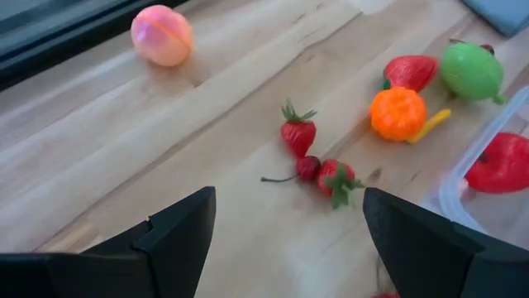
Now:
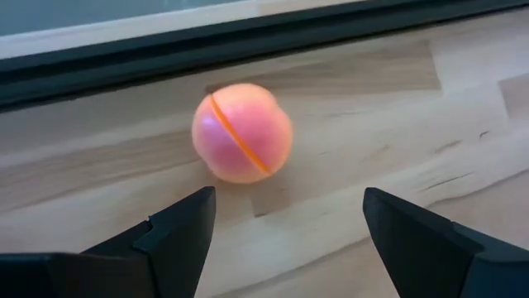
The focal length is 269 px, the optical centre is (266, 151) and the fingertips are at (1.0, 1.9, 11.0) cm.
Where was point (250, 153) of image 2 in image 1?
[175, 36]
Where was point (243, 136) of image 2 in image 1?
[168, 27]
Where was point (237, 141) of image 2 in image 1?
[166, 31]
